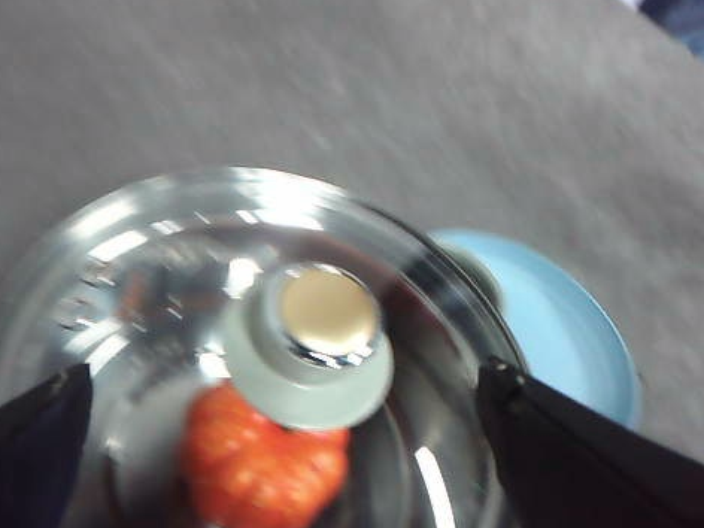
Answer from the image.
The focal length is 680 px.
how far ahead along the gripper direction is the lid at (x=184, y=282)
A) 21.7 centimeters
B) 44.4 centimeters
A)

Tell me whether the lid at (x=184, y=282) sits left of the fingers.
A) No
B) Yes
B)

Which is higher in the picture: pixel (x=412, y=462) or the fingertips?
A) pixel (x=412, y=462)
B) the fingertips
B)

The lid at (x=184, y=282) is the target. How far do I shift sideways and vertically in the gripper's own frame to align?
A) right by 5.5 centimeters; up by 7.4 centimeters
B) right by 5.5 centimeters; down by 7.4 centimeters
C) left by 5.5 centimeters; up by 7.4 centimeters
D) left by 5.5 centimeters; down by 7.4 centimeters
D)

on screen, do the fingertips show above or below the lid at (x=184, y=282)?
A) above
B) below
B)

